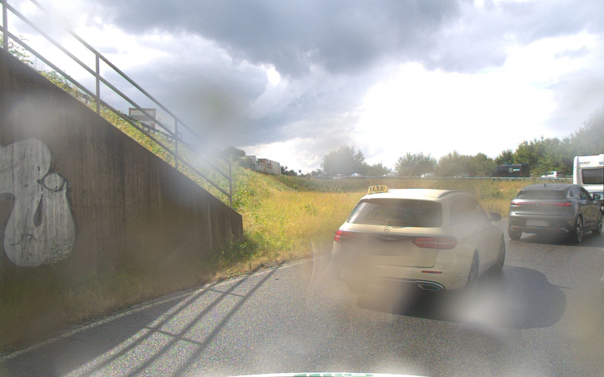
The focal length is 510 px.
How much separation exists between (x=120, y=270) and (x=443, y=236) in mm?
6056

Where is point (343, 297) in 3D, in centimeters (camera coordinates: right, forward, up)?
(48, 669, -141)

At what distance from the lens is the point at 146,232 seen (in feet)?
32.9

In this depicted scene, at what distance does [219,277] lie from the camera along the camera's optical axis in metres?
8.37

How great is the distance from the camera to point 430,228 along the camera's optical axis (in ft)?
20.4

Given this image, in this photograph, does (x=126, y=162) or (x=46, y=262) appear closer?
(x=46, y=262)

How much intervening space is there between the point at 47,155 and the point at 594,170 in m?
25.0

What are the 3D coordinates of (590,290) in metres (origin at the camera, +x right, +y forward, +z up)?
(4.21, 7.56, -1.49)

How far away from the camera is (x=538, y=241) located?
1349cm

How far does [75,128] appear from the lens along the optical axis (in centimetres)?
861

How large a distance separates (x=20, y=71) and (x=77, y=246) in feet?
9.00

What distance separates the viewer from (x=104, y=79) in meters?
9.51

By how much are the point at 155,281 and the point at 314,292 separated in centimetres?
261

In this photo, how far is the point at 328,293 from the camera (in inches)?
260

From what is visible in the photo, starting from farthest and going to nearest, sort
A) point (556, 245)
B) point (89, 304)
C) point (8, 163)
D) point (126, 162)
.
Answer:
1. point (556, 245)
2. point (126, 162)
3. point (8, 163)
4. point (89, 304)

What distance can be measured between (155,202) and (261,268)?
270 centimetres

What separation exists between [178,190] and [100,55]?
9.85 ft

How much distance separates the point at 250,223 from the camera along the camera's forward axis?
1372cm

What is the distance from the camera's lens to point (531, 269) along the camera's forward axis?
9.44 m

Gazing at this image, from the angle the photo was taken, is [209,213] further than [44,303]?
Yes

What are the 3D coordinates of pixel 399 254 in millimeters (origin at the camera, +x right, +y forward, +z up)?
(1146, 6252, -810)

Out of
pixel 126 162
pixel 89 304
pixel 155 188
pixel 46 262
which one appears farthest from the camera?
pixel 155 188

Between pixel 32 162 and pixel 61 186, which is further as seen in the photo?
pixel 61 186
